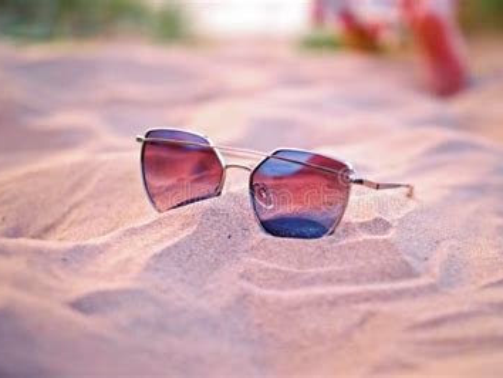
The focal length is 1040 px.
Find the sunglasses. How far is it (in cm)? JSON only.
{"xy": [270, 181], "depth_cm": 58.9}
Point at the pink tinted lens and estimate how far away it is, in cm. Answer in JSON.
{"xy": [299, 193], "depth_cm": 59.2}
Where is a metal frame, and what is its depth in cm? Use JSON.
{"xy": [266, 157], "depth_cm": 59.0}
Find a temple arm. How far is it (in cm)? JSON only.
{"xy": [385, 185], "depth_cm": 62.6}
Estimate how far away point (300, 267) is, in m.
0.559
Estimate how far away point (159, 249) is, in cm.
55.8
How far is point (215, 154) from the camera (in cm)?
61.1
